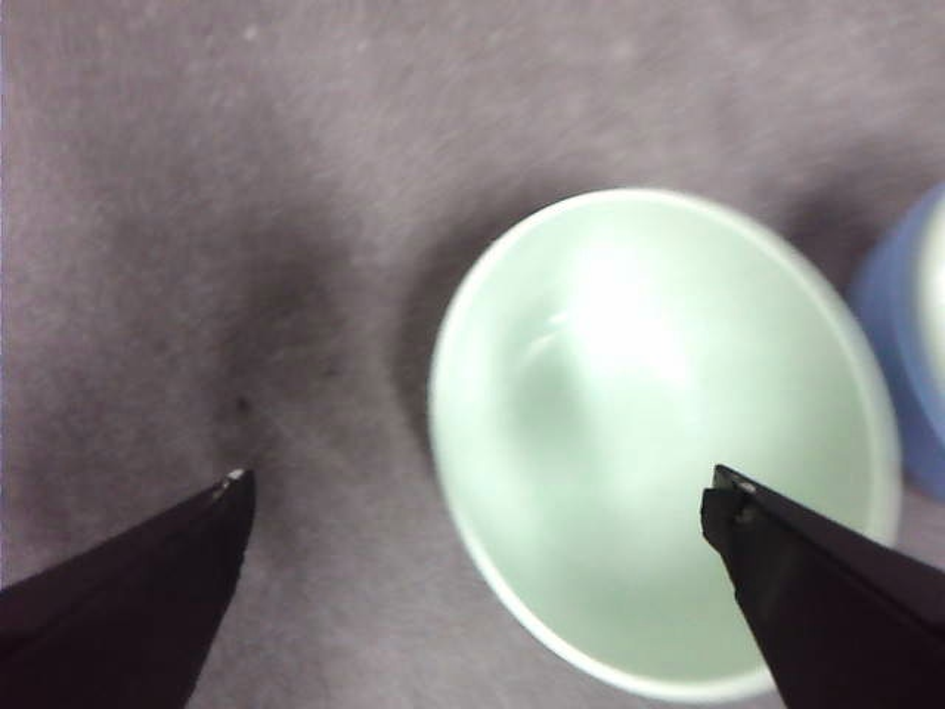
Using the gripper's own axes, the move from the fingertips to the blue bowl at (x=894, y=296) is one hundred thirty-eight millimetres right, eleven millimetres up and one hundred four millimetres forward.
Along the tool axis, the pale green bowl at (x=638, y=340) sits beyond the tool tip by one hundred sixteen millimetres.
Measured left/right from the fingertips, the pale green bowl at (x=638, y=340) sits fifty-seven millimetres right.
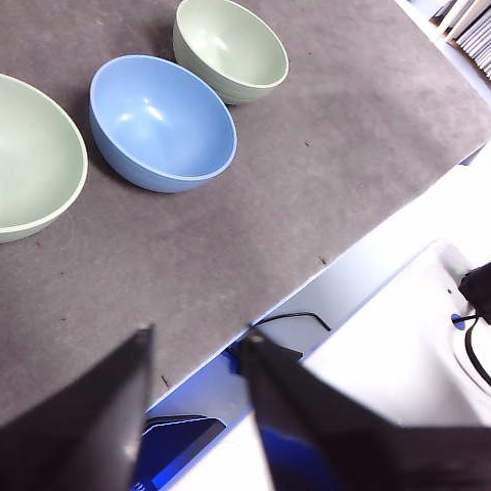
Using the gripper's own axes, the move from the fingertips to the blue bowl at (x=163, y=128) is thirty-six millimetres left, nineteen millimetres up and three hundred sixty-three millimetres forward.
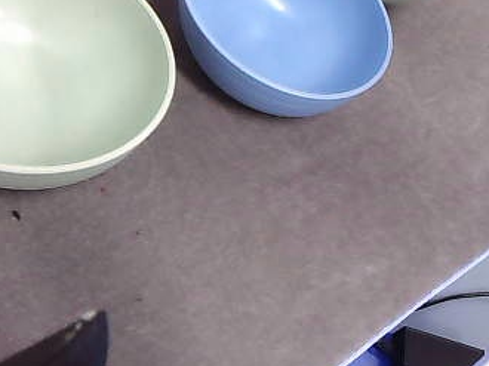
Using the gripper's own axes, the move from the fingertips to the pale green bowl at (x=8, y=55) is one hundred seventy-four millimetres left, sixteen millimetres up and two hundred forty-eight millimetres forward.
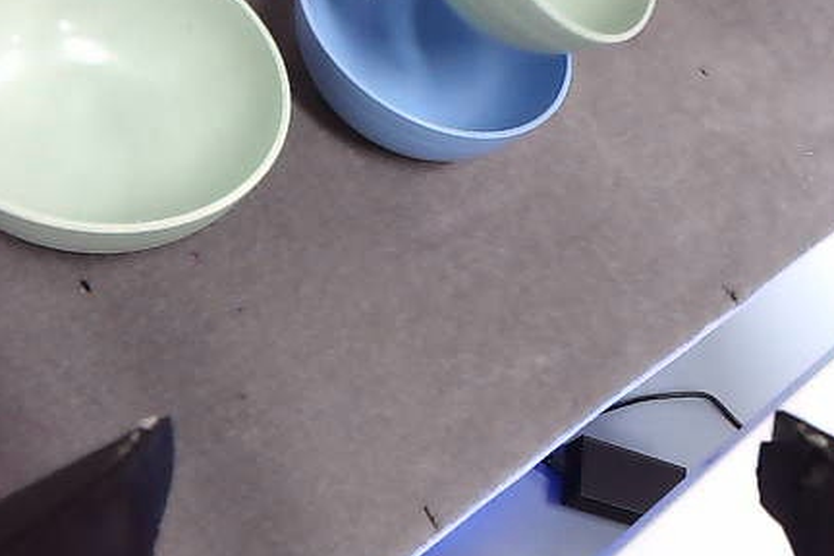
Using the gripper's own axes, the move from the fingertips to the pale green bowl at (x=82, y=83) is one hundred sixty-one millimetres left, sixteen millimetres up and two hundred fifty-two millimetres forward.
